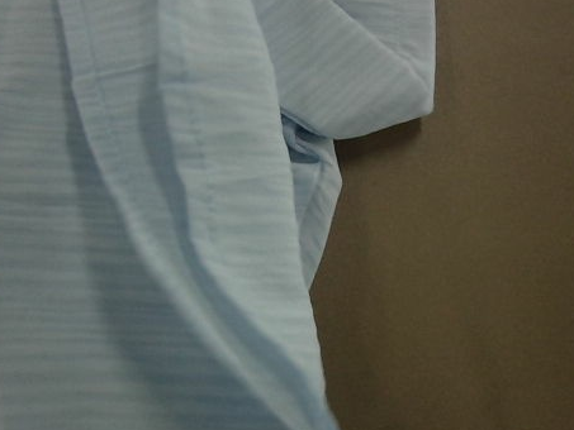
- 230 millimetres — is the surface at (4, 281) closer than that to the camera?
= yes
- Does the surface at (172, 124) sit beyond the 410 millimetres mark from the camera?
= no
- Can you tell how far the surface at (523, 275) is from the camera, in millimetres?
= 197
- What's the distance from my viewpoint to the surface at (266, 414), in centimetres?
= 17.4
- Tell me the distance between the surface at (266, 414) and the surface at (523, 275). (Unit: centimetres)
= 9.7
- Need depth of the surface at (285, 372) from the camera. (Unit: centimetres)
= 17.0
